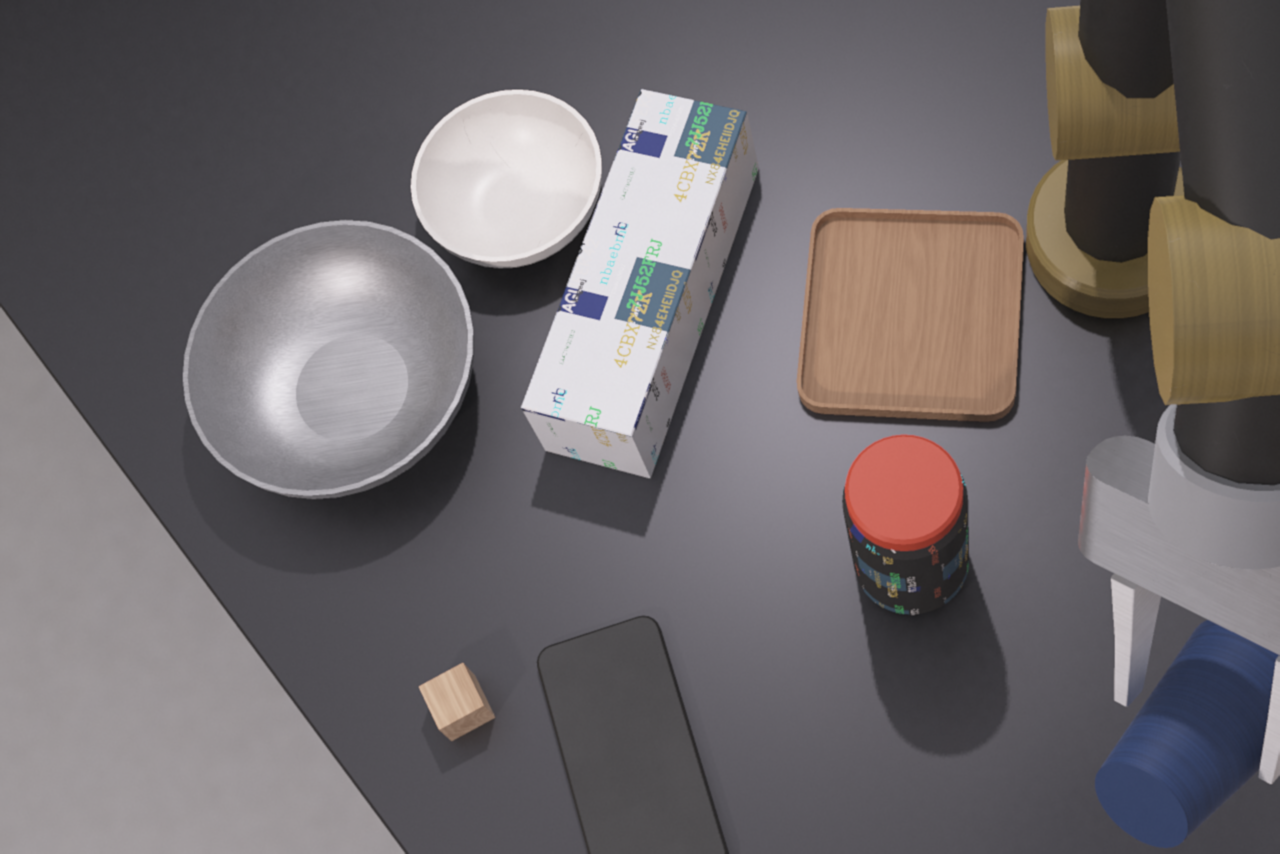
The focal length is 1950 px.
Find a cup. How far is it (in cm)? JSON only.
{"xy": [1191, 738], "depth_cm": 86.9}
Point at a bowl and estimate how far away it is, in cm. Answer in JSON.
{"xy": [507, 178], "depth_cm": 126.8}
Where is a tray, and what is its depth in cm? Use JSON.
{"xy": [911, 314], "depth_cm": 118.7}
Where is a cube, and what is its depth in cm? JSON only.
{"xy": [456, 702], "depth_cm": 111.5}
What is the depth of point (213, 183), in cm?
130.8
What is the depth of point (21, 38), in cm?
137.9
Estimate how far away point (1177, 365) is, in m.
0.71
